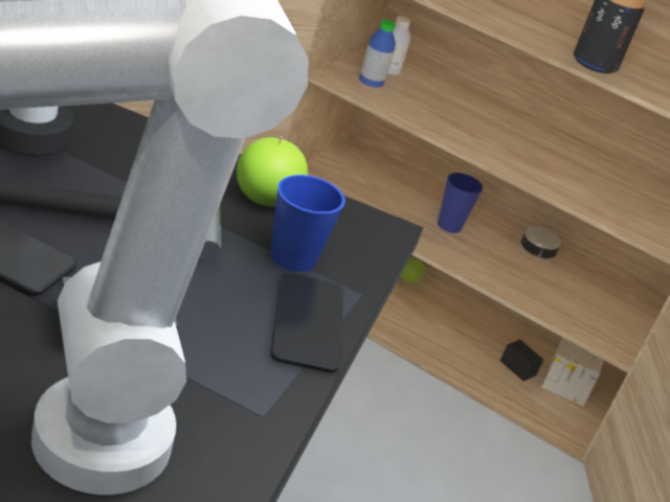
How far is the phone @ (308,323) from the cup @ (300,225) in cm? Digits only.
Answer: 10.9
I wonder if the surface at (565,111) is further away from the camera than the surface at (118,202). Yes or no?
Answer: Yes.
Would you say the cup @ (300,225) sits under 200 centimetres away from the camera? Yes or no?
Answer: Yes.
quick check: the phone @ (308,323) or the surface at (500,9) closer to cam?
Answer: phone @ (308,323)
How much extra distance from the camera does the surface at (623,246) have compared with the surface at (303,435) in cm? Digits only.
Answer: 141.2
Which one's further back, the surface at (138,396) or the surface at (479,396)?
Answer: surface at (479,396)
What's the as-the-crow-flies distance from the surface at (500,9) to the surface at (118,202) in cm? Digits only.
Answer: 118.0
